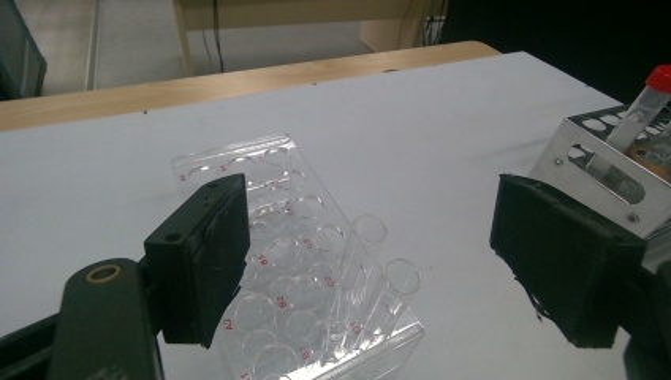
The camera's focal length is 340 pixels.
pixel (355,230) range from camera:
0.14 m
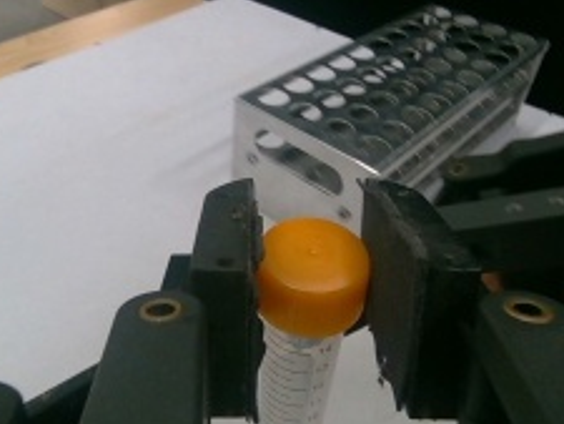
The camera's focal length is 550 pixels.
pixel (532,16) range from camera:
0.86 m
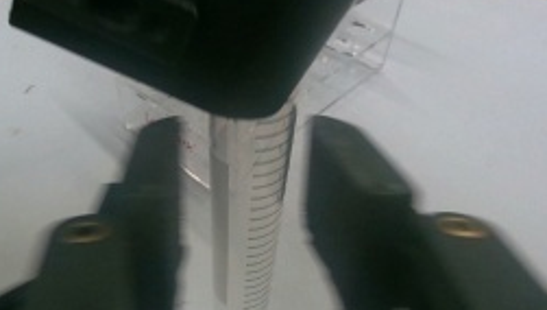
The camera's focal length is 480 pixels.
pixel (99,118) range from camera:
0.27 m
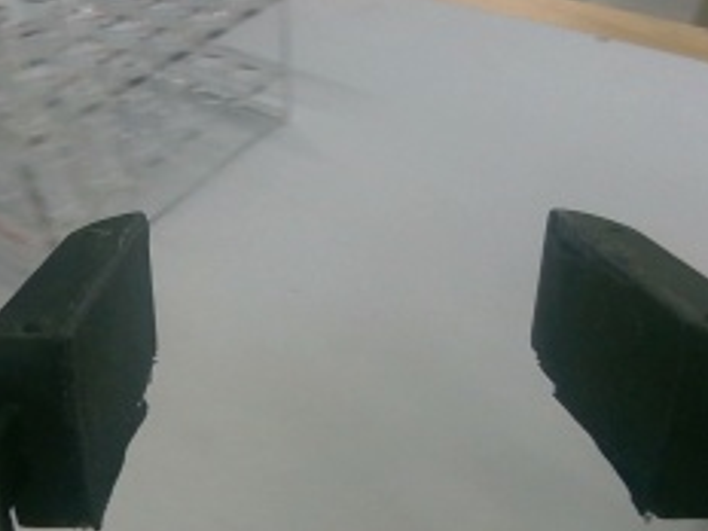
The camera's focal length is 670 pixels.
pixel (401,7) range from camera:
0.46 m
